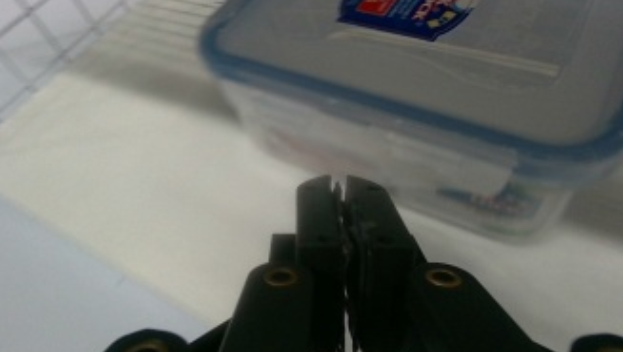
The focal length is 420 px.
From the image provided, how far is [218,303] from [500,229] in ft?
0.300

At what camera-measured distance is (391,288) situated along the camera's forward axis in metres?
0.076

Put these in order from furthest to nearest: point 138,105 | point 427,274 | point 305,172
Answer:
point 138,105 > point 305,172 > point 427,274

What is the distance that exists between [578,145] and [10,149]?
229 mm

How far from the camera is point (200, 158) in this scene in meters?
0.172

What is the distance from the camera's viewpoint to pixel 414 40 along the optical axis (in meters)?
0.115

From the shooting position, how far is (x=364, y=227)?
0.266 feet

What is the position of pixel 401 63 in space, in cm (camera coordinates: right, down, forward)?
(2.3, -2.9, 11.0)

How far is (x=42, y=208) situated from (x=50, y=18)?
0.113 meters

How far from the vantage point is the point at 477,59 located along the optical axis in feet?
0.351

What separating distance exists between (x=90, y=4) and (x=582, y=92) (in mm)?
249

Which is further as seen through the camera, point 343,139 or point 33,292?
point 33,292

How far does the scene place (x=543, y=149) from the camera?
0.089 m

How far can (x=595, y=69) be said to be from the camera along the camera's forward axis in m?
0.099

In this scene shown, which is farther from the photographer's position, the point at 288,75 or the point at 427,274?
the point at 288,75

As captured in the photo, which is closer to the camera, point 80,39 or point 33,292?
point 33,292

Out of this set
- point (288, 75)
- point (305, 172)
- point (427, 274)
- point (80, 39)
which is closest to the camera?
point (427, 274)

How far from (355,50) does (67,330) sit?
0.472ft

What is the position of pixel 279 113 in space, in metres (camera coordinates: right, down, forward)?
(-0.010, -0.019, 0.127)

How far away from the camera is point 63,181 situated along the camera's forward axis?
177mm

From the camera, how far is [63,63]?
0.230 m

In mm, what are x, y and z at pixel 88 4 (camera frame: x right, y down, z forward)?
(-128, -99, 236)

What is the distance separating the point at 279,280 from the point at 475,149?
55 mm
